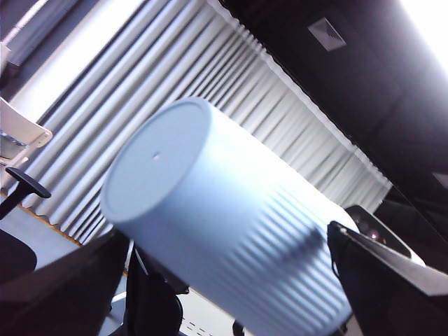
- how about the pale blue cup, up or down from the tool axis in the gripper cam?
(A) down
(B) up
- (B) up
